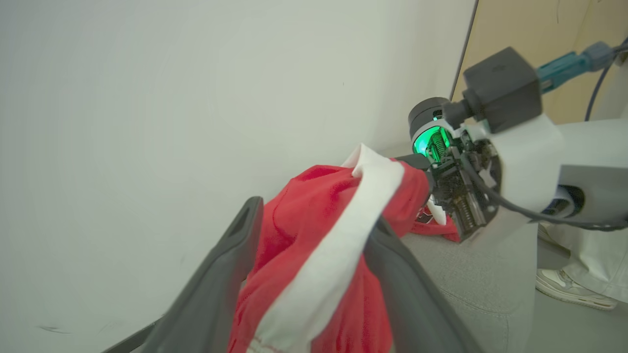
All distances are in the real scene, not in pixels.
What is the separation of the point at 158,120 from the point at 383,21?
29.84 inches

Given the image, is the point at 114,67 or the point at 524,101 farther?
the point at 114,67

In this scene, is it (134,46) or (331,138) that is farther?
(331,138)

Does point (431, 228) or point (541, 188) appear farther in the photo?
point (431, 228)

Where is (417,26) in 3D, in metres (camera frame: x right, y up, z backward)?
(0.428, 0.598, -0.976)

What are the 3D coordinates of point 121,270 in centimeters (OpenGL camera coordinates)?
(-38.5, -20.2, -45.9)

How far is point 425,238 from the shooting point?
447 millimetres

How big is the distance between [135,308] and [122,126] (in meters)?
0.401

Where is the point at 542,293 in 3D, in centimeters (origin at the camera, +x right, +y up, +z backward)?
(74.8, -40.8, -74.1)

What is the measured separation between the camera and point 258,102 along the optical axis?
559mm

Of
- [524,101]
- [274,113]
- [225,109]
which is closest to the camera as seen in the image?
[524,101]

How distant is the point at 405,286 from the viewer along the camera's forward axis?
69 mm

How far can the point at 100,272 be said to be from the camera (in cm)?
43.0

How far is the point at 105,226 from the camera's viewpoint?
0.414 meters

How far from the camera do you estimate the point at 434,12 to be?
3.443 feet

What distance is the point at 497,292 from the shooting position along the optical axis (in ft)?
1.178

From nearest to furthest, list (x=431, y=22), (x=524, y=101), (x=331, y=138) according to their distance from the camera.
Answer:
(x=524, y=101) < (x=331, y=138) < (x=431, y=22)

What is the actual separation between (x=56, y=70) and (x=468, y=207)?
20.20 inches

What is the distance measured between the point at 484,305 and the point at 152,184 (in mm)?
603

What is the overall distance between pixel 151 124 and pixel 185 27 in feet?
0.587

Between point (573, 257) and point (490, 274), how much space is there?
2.080 ft

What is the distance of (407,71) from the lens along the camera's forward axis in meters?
1.049

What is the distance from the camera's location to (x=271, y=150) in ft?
2.098
